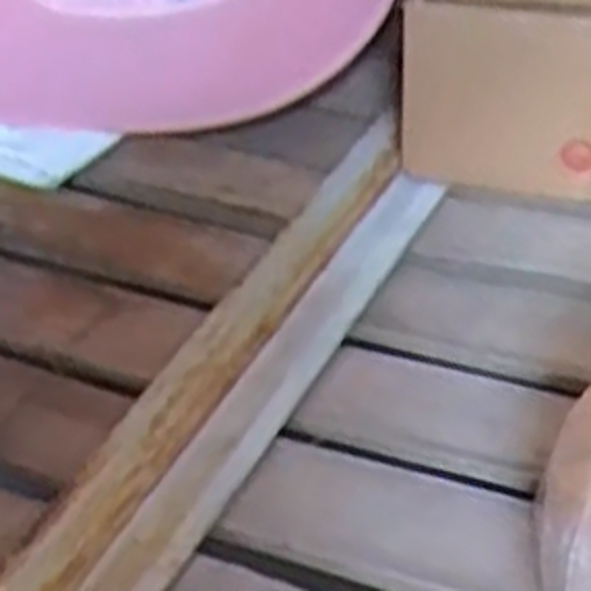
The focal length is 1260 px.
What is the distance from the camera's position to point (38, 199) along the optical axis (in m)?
0.74

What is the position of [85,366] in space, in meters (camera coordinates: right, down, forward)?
(-0.102, 0.034, 0.605)

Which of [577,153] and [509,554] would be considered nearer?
[509,554]

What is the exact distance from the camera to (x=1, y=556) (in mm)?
486

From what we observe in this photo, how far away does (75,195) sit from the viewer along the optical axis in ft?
2.44

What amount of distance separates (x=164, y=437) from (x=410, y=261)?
17.6 centimetres

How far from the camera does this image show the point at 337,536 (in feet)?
1.64

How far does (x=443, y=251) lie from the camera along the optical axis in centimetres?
66.5

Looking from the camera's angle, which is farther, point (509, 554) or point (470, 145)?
point (470, 145)

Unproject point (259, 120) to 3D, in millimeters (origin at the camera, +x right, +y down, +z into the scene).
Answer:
(-23, -110, 803)

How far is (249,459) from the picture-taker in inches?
21.13

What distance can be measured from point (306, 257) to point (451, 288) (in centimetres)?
8.3

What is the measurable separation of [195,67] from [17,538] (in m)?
0.42

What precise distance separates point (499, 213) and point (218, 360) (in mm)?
197

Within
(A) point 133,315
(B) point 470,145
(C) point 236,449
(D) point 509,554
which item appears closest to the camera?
(D) point 509,554

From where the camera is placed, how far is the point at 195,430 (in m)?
0.56

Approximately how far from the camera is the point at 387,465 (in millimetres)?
537

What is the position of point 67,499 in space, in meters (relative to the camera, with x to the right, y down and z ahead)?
(-0.095, 0.085, 0.518)

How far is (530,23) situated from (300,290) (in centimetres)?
18.6

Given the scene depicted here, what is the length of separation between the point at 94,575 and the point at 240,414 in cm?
11.2

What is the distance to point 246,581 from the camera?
480 mm

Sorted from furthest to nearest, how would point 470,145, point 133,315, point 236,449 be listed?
point 470,145, point 133,315, point 236,449

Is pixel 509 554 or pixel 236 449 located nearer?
pixel 509 554
